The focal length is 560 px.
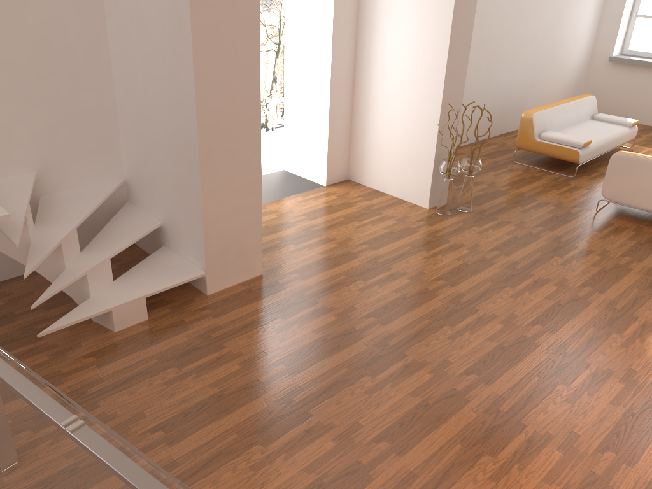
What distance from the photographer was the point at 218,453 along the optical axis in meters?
2.74

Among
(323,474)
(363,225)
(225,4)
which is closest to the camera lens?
(323,474)

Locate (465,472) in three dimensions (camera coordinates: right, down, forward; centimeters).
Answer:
(66, 109, 269)

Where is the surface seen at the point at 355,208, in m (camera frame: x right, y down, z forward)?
(0.29, -0.36, 5.62)

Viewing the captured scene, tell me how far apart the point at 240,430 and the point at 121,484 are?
1260 millimetres

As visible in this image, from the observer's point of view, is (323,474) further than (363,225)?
No

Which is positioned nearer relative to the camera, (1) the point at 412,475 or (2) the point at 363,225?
(1) the point at 412,475

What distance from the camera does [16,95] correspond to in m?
3.76

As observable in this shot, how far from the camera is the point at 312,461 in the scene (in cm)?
272

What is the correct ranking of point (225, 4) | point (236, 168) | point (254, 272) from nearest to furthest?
1. point (225, 4)
2. point (236, 168)
3. point (254, 272)

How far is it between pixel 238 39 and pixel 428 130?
2458mm

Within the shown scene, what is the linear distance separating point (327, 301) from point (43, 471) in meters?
2.51

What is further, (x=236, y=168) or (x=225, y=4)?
(x=236, y=168)

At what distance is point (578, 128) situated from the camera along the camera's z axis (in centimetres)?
745

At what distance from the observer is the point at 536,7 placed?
26.1 feet

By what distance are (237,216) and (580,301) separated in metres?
2.58

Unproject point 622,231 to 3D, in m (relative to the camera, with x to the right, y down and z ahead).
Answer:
(2.82, -0.12, 5.37)

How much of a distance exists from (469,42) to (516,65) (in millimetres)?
3304

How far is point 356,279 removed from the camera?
4.33m

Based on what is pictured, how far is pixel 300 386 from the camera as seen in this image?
3.20m

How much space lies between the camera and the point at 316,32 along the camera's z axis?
18.5 ft

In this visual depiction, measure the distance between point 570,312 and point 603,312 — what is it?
25 cm

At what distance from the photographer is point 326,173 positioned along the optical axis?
6120 millimetres
